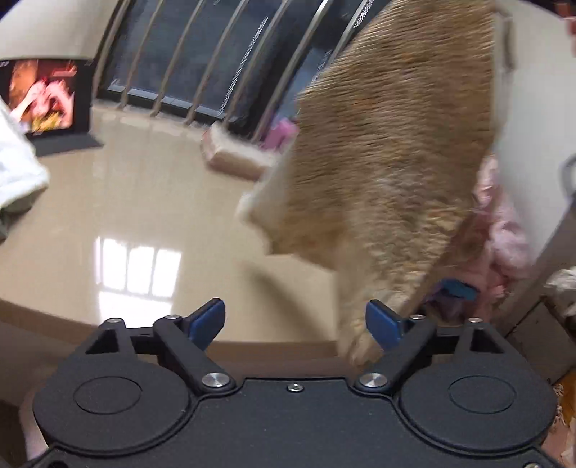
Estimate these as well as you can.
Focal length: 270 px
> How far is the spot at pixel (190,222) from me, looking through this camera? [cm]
38.0 cm
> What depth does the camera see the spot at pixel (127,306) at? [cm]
22.3 cm
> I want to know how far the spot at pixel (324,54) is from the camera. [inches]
34.2 in
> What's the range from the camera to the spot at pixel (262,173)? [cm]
66.2 cm
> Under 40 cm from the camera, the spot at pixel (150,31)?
no
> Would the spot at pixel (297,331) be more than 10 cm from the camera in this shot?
yes
